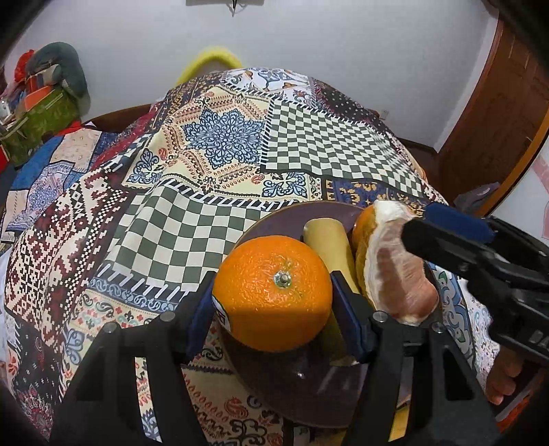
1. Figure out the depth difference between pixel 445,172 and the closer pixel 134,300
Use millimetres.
about 1368mm
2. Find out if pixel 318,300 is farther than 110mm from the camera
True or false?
false
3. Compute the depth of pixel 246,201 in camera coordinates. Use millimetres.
about 216mm
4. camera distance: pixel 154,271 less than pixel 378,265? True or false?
false
